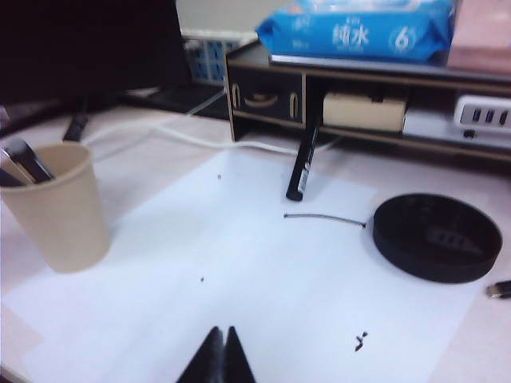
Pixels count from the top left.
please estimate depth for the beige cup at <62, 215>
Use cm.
27.9 cm.
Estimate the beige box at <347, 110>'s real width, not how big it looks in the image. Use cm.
3.9 cm.
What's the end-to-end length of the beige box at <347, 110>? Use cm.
8.9 cm.
